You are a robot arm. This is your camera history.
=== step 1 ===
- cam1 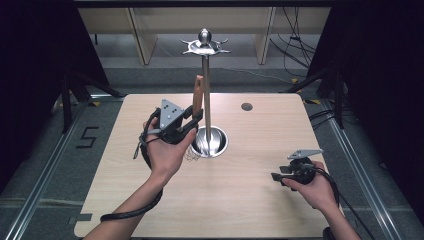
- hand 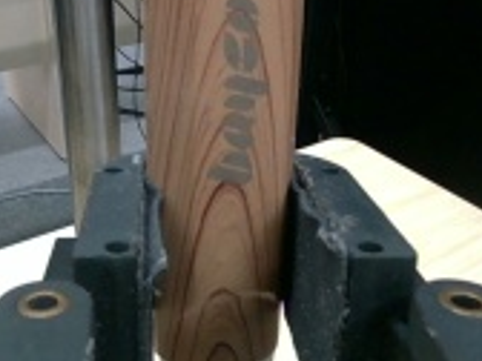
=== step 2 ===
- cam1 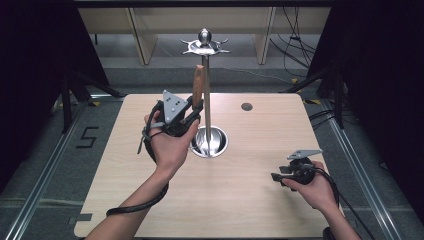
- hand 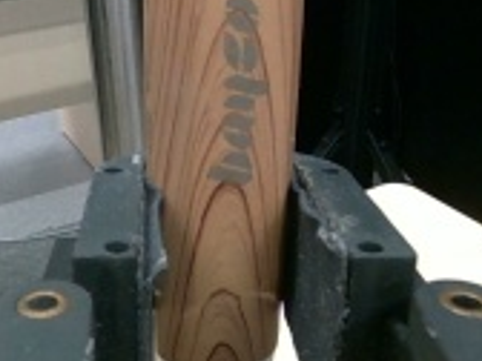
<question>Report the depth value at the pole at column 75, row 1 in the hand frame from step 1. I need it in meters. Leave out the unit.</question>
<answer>0.173</answer>
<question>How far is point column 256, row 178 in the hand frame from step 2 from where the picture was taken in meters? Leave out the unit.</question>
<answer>0.093</answer>
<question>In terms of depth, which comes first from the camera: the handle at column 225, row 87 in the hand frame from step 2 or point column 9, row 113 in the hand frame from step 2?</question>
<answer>handle at column 225, row 87 in the hand frame from step 2</answer>
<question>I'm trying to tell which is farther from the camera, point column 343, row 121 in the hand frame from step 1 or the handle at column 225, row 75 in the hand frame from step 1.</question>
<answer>point column 343, row 121 in the hand frame from step 1</answer>
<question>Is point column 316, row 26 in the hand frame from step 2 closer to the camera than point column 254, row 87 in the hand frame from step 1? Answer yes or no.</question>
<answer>No</answer>
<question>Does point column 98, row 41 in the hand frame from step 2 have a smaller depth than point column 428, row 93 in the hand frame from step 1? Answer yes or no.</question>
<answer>Yes</answer>
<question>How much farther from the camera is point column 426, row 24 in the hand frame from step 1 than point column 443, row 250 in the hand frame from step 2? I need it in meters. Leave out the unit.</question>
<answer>0.690</answer>
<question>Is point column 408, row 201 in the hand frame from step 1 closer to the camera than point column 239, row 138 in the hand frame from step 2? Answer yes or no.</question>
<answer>No</answer>
